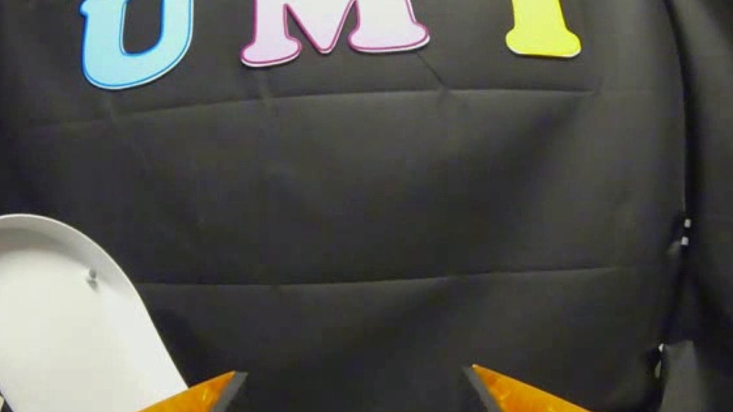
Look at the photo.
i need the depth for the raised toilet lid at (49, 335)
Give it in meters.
Estimated at 0.354 m.
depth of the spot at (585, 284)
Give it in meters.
The depth is 0.796 m.
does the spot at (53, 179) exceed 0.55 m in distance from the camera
Yes.
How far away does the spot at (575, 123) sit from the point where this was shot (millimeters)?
Estimated at 763 mm.
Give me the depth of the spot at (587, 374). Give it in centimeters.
Roughly 81.9 cm from the viewpoint.
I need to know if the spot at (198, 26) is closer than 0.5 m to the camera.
No.
